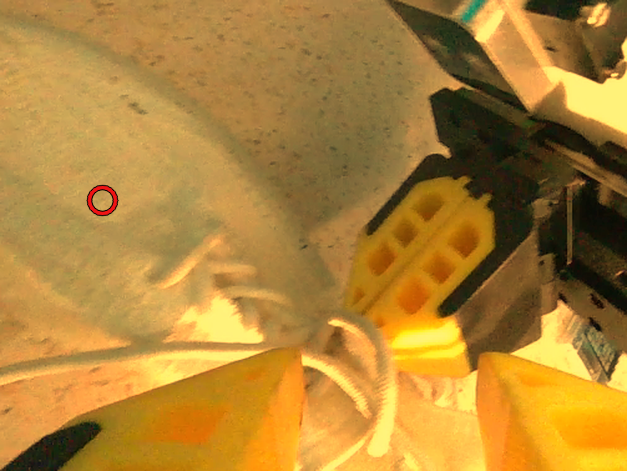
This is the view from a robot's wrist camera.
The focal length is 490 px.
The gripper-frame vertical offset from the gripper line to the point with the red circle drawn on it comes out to 1 millimeter up.
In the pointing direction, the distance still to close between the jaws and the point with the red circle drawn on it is 71 millimeters.
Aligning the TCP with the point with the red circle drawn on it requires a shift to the left.
